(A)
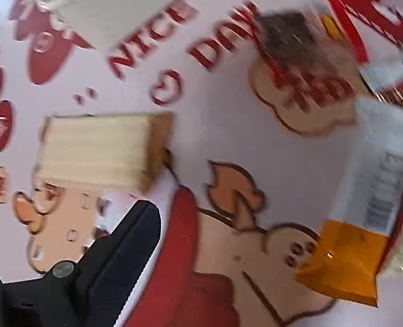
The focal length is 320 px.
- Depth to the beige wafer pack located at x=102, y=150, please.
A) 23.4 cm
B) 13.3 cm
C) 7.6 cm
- A
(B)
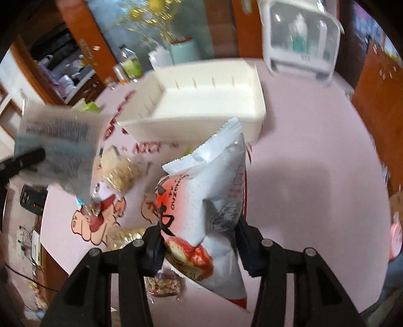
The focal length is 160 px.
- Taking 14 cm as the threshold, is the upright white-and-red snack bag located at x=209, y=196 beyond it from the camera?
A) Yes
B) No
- B
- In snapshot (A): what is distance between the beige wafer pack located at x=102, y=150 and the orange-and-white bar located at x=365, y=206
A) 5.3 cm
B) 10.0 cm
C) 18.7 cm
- C
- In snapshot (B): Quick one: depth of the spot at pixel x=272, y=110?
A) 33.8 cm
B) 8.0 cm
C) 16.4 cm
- A
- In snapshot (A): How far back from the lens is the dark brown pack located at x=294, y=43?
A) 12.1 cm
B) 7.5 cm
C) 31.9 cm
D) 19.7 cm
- D
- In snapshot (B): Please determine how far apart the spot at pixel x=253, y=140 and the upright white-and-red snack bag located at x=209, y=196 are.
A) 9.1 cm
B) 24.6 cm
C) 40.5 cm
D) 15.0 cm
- B
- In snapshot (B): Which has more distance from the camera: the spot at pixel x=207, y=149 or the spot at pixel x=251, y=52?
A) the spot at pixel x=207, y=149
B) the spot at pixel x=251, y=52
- B
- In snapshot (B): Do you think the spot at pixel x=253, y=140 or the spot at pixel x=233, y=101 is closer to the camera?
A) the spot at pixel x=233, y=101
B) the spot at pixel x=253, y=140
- B
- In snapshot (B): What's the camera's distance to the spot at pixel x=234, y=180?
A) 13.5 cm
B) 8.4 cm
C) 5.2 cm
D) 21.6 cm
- B
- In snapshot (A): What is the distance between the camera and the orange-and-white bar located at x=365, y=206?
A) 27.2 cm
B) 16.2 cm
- B
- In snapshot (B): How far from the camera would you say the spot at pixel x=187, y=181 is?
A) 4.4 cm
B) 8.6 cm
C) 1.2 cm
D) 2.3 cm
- B
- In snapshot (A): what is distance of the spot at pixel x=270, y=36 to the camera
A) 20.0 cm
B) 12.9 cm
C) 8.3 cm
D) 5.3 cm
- A
